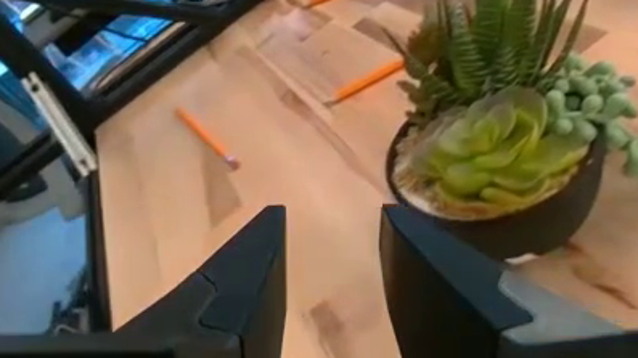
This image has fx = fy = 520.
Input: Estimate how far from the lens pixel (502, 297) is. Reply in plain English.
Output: It's about 0.070 meters away.
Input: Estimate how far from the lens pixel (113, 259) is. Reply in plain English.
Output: It's about 0.460 meters away.
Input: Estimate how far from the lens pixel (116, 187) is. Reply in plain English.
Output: It's about 0.550 meters away.
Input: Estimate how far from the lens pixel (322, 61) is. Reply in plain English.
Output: It's about 0.507 meters away.
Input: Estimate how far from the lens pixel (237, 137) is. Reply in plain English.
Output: It's about 0.493 meters away.
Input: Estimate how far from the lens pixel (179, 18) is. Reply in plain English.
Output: It's about 0.669 meters away.
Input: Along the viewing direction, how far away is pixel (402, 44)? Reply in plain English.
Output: That's 0.455 meters.
